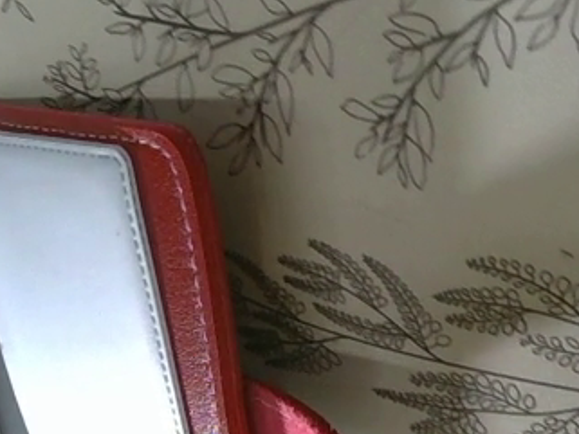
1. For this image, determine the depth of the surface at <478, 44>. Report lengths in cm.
About 8.4 centimeters
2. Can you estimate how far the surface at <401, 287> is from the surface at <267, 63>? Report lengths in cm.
About 3.8 centimeters
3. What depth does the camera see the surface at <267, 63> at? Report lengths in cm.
About 10.2 centimeters
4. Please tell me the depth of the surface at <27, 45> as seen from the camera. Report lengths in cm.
About 13.0 centimeters
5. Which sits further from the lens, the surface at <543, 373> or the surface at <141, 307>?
The surface at <141, 307>
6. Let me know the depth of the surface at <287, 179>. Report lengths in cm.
About 10.7 centimeters
